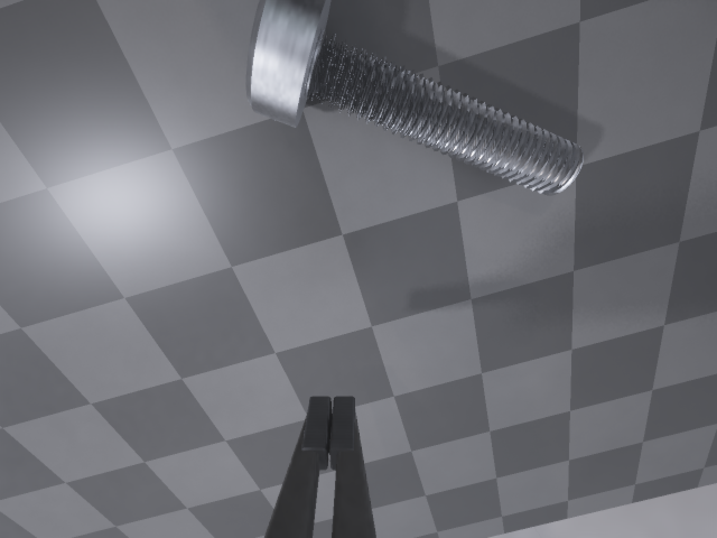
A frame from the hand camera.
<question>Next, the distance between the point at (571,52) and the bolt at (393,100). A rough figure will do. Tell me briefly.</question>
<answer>roughly 8 cm</answer>
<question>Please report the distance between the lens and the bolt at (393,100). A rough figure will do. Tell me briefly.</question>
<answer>About 10 cm from the camera.</answer>
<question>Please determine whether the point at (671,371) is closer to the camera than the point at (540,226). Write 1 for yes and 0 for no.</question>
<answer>0</answer>
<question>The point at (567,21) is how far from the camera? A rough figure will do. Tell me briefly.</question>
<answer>Depth: 12 cm.</answer>
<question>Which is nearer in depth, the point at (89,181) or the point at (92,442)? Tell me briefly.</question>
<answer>The point at (89,181).</answer>
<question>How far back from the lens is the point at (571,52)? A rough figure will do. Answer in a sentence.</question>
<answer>It's about 12 cm away.</answer>
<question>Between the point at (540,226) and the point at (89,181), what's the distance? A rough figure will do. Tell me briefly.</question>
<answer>roughly 19 cm</answer>
